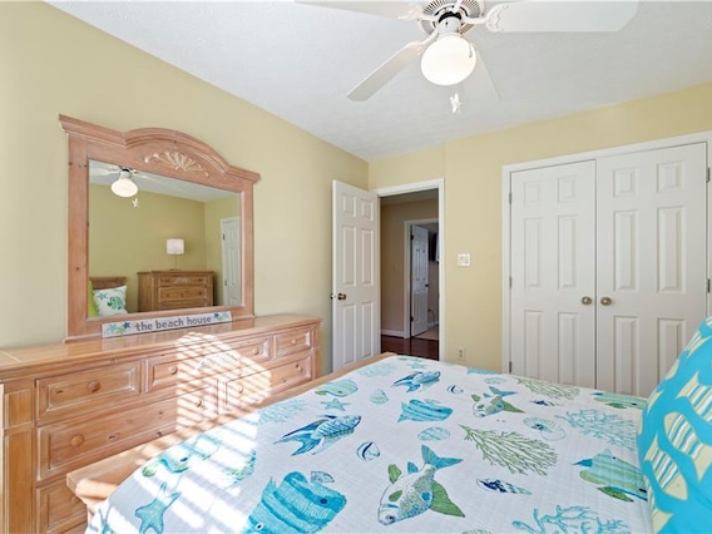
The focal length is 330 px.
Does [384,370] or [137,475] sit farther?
[384,370]

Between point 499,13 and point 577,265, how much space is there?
227 cm

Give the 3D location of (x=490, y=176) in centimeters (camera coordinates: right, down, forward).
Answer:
(128, -87, 321)

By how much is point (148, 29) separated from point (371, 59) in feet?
4.14

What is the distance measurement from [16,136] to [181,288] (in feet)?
3.56

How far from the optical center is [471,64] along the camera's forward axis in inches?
48.4

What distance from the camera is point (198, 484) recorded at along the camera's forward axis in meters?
0.75

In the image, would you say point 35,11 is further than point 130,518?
Yes

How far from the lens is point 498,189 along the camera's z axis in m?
3.17

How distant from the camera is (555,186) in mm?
2924

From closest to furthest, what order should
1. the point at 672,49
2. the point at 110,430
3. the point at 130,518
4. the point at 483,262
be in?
the point at 130,518 → the point at 110,430 → the point at 672,49 → the point at 483,262

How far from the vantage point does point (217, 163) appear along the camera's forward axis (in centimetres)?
233

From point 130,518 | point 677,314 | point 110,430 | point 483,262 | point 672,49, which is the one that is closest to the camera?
point 130,518

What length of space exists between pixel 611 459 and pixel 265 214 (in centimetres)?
254

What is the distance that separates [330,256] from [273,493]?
2804 millimetres

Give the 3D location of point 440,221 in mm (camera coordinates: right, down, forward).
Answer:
(879, -477, 3501)

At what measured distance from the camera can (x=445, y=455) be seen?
0.90m

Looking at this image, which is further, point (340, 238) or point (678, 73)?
point (340, 238)

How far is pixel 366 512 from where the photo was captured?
27.3 inches

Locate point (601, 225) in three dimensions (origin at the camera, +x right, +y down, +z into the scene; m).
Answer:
(1.98, -0.34, 2.75)

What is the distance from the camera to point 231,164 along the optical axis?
2.47m

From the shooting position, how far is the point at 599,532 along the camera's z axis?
25.2 inches

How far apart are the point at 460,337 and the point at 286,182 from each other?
2.27 m
